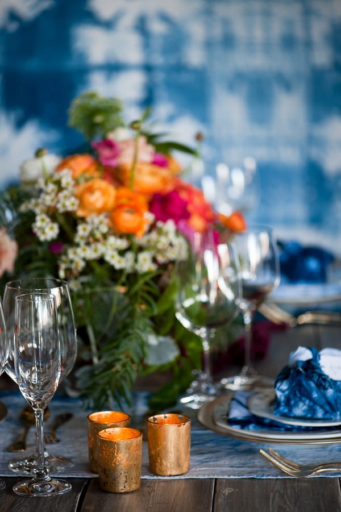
the copper votive holder near (169, 444) grasp width ... 4.8 centimeters.
nearer to lens (the folded napkin near (303, 263) / the copper votive holder near (169, 444)) ... The copper votive holder.
the gold votive candle holder near (119, 459) real width ... 4.9 centimeters.
